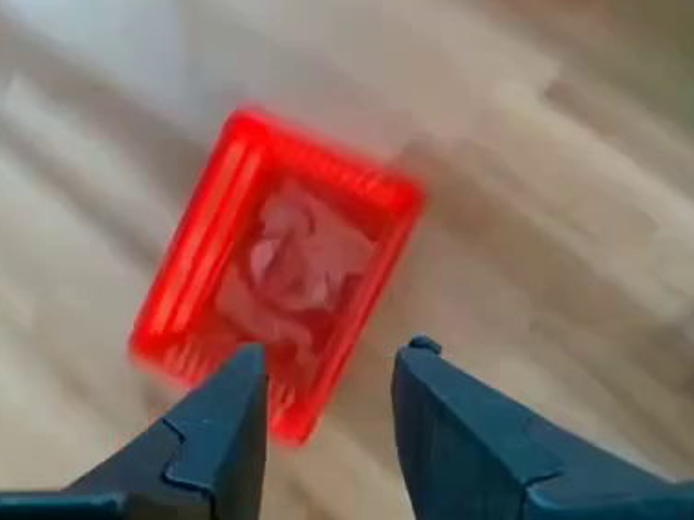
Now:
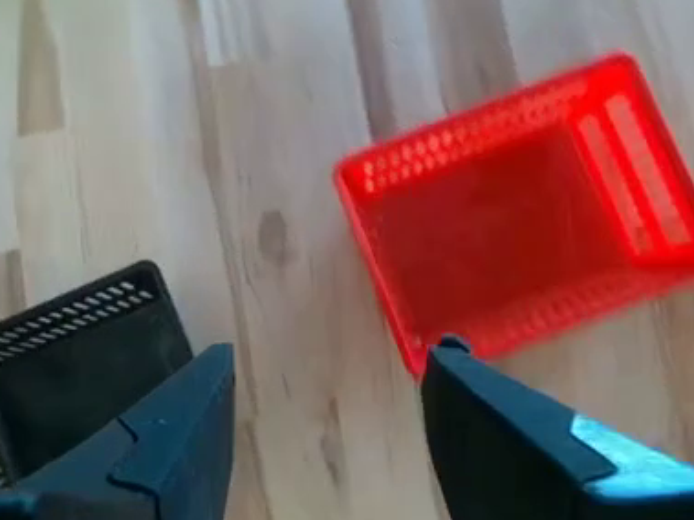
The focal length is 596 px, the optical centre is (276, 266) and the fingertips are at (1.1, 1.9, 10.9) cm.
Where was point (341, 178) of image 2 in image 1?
[137, 349]
